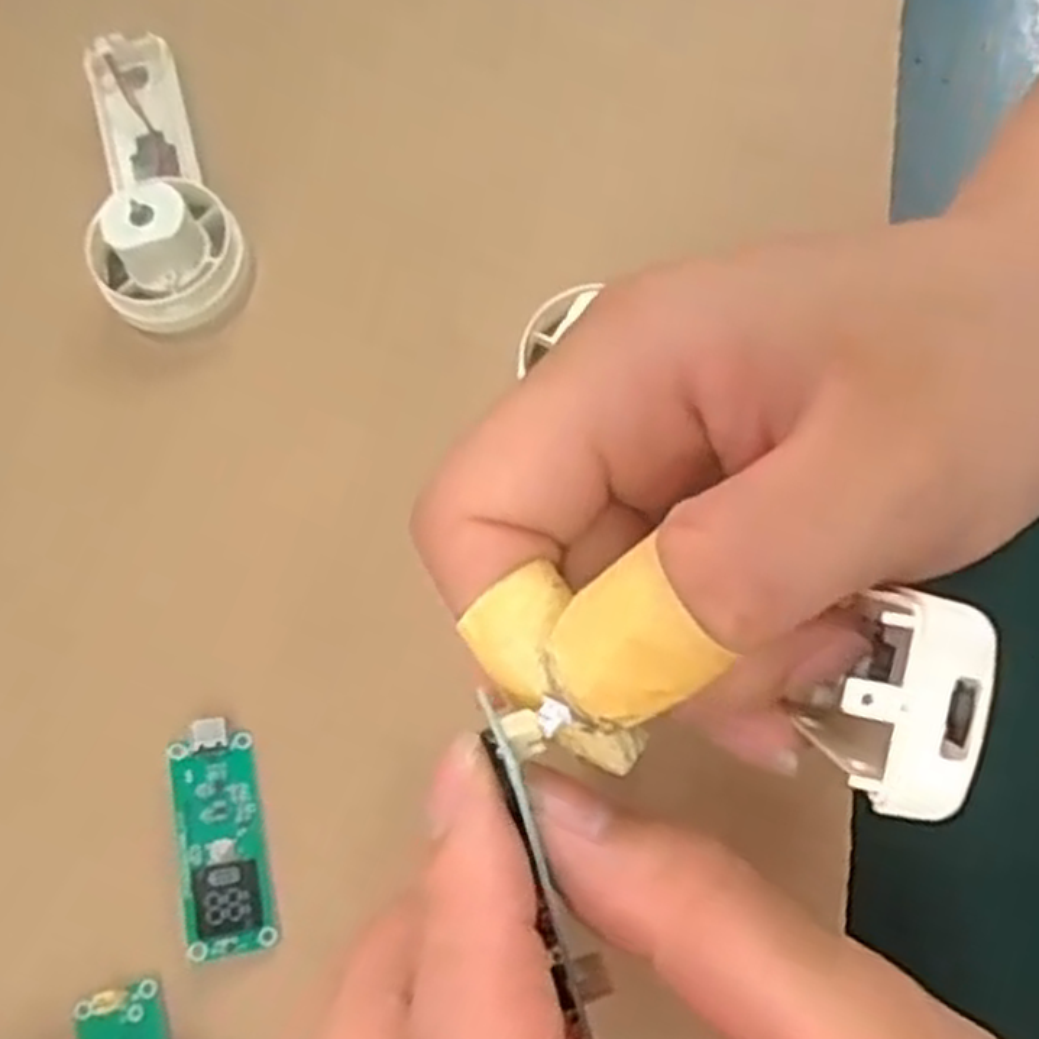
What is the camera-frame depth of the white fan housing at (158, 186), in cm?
29.1
